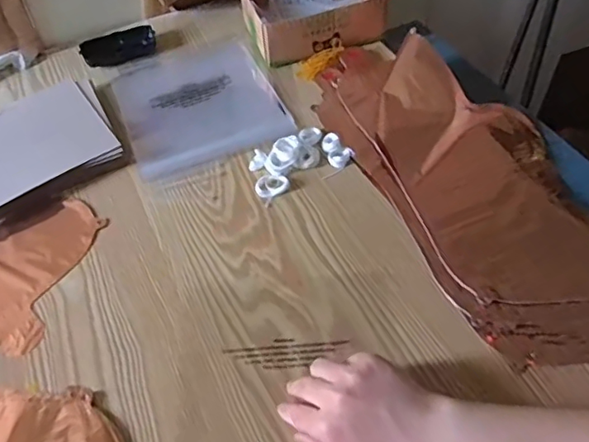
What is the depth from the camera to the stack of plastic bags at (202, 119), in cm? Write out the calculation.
Edges: (125, 136), (271, 84)
Real size parallel to the image plane ≈ 20.6 cm
Size in the image = sqrt((271 - 125)^2 + (136 - 84)^2) = 155 px
Focal length ≈ 550 px
Distance from the camera = focal length * real size / size in the image = 550 * 20.6 / 155 = 73.1 cm
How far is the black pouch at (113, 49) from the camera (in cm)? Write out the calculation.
Edges: (81, 57), (156, 35)
Real size parallel to the image plane ≈ 11.4 cm
Size in the image = sqrt((156 - 81)^2 + (57 - 35)^2) = 78 px
Distance from the camera = focal length * real size / size in the image = 550 * 11.4 / 78 = 80.4 cm
